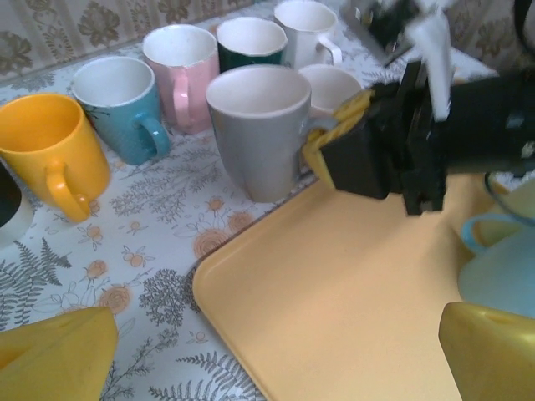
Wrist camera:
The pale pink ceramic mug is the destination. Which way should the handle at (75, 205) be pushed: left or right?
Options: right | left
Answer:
right
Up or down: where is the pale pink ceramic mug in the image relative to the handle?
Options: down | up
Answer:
up
